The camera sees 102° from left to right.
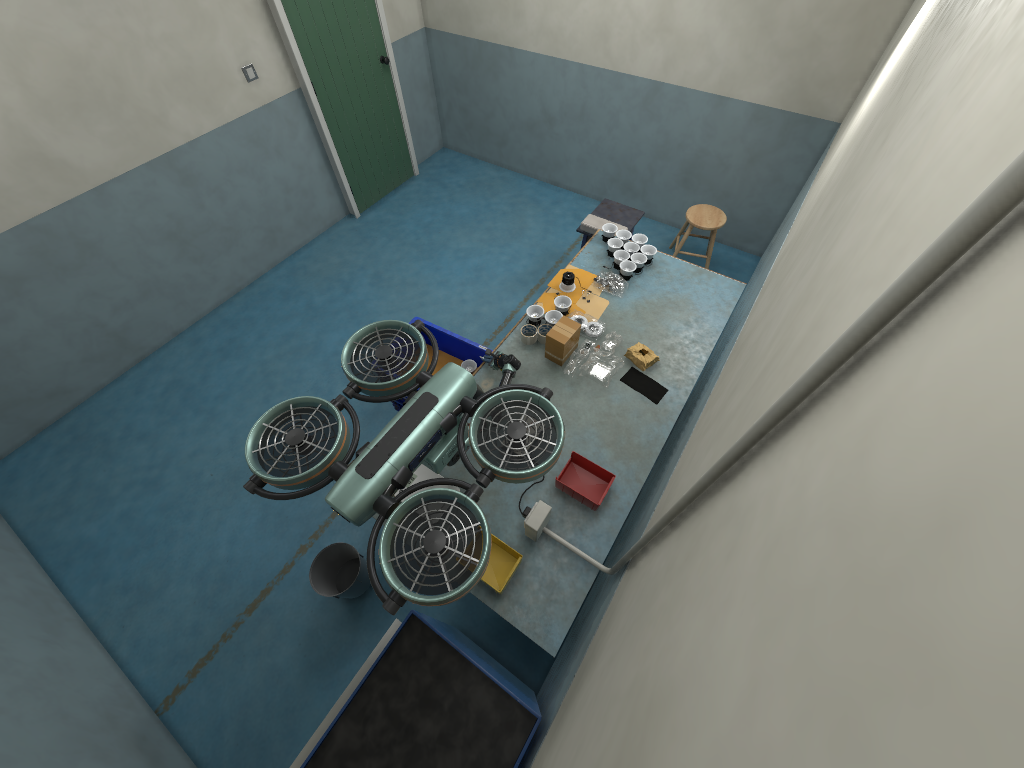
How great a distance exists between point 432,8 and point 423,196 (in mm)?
1490

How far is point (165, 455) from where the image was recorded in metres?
2.613

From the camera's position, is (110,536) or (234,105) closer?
(110,536)

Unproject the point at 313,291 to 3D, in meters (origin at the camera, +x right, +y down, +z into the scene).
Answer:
(-1.625, -0.757, 3.392)

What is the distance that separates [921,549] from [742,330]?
1.677m

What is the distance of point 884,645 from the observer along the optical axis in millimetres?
189

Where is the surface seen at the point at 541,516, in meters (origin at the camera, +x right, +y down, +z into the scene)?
(0.102, 0.460, 1.440)

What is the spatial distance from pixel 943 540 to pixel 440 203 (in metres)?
4.335

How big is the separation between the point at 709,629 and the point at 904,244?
0.440 m

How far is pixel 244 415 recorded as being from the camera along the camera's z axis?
9.055 feet

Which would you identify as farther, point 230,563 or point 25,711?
point 230,563

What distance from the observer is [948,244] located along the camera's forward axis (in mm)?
288

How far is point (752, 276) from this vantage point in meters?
3.209

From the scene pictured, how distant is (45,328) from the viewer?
98.94 inches

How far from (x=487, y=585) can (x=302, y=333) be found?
98.60 inches

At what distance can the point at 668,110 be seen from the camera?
3.104 metres

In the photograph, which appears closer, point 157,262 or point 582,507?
point 582,507

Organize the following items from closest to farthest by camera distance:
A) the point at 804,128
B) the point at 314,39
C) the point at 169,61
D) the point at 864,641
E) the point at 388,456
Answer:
the point at 864,641
the point at 388,456
the point at 169,61
the point at 804,128
the point at 314,39

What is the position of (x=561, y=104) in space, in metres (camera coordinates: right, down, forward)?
(0.421, -2.377, 3.525)

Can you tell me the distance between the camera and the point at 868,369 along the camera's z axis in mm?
357

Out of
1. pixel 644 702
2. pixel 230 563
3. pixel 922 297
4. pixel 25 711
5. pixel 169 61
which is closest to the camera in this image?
pixel 922 297

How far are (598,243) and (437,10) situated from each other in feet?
9.337

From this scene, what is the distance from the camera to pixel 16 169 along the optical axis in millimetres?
2138
